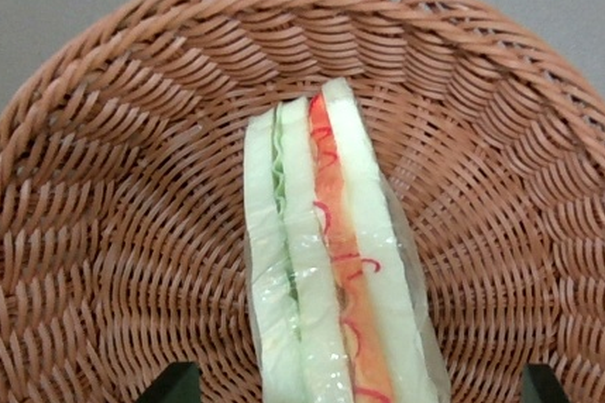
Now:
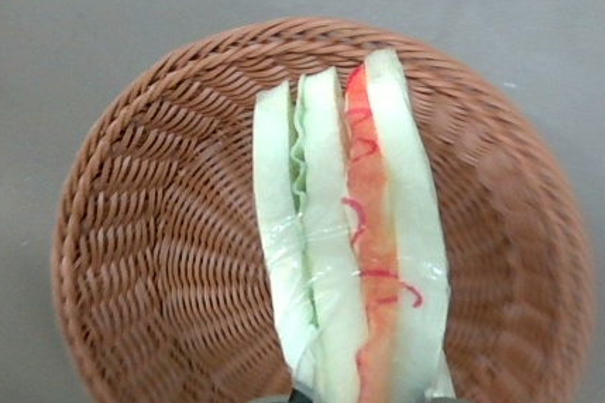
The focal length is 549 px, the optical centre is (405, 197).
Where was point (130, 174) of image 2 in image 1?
[72, 157]
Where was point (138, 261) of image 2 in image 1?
[72, 278]
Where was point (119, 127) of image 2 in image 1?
[62, 89]
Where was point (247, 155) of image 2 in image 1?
[235, 146]
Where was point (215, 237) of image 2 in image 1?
[181, 251]
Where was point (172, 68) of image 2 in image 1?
[150, 13]
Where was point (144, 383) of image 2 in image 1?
out of view
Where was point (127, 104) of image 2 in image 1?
[78, 58]
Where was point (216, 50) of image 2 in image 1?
out of view
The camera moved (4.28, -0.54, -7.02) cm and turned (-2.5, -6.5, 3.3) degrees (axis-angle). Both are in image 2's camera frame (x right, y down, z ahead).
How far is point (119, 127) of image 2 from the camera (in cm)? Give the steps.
Same point in image 1: (62, 89)
Lens distortion: small
Without the rotation = (62, 89) rotated by (2.5, 6.5, -3.3) degrees = (135, 89)
Parallax in y = 89 - 127 = -38 px
Pixels from centre = 89 - 197 = -108 px
Depth = (focal length · move down - pixels from centre · move ahead) / parallax = (549 · (-0.54) - (-108) · (-7.02)) / (-38) = (-296.46 - 758.16) / (-38) = -1054.62 / (-38) = 27.8 cm
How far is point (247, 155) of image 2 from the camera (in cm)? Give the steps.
Same point in image 1: (235, 146)
Lens distortion: small
Without the rotation = (235, 146) rotated by (2.5, 6.5, -3.3) degrees = (297, 131)
Parallax in x = 297 - 247 = 50 px
Pixels from centre = 297 - 405 = -108 px
Depth = (focal length · move right - pixels from centre · move ahead) / parallax = (549 · 4.28 - (-108) · (-7.02)) / 50 = (2349.72 - 758.16) / 50 = 1591.56 / 50 = 31.8 cm
